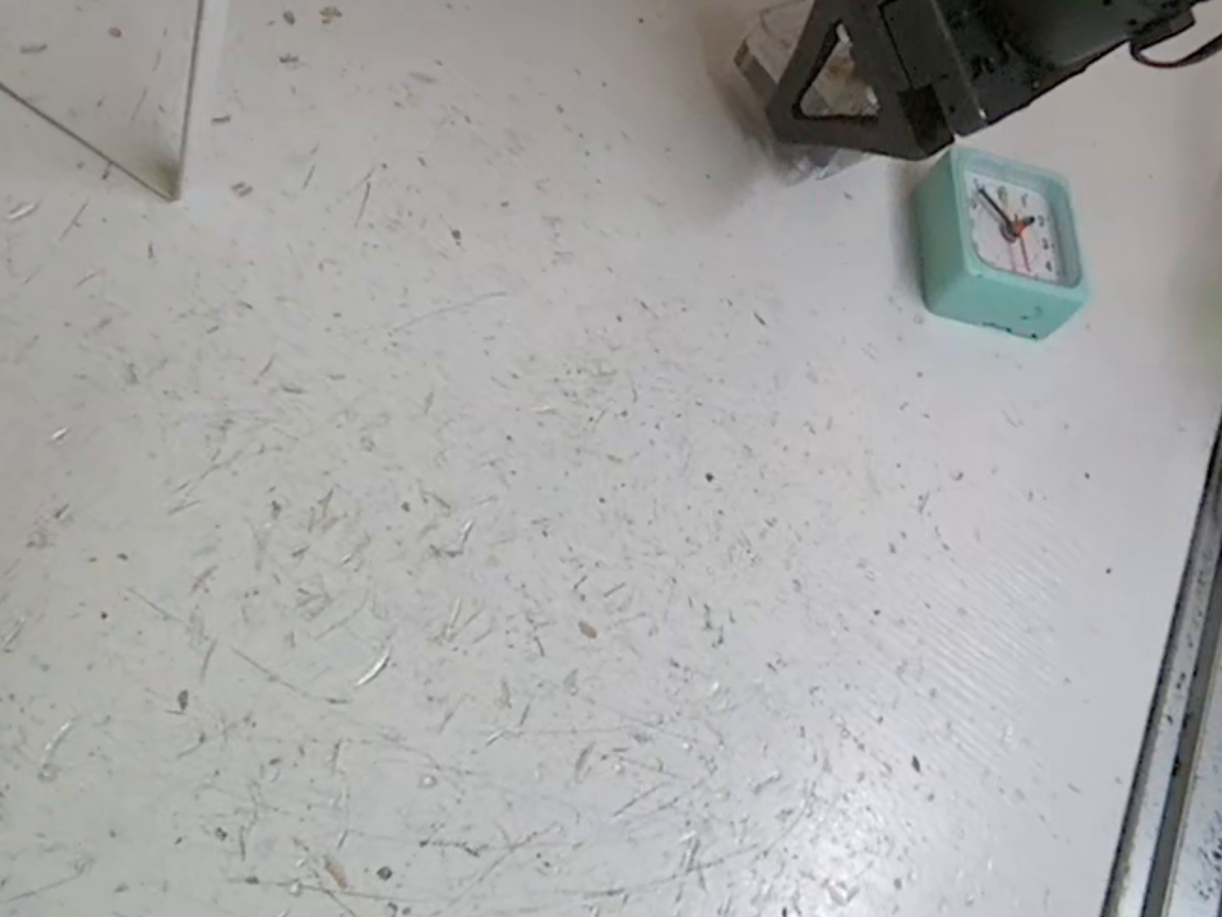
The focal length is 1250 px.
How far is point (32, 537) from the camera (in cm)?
31.5
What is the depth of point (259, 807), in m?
0.312
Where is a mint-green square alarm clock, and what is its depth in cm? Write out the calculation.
Location: (999, 227)
Edges: (913, 221), (1086, 266)
Size in pixels = sqrt((1086 - 913)^2 + (266 - 221)^2) = 179 px
Physical size: about 7.1 cm
Depth = focal length * physical size / size in pixels = 1250 * 7.1 / 179 = 49.6 cm
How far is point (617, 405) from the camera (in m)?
0.409
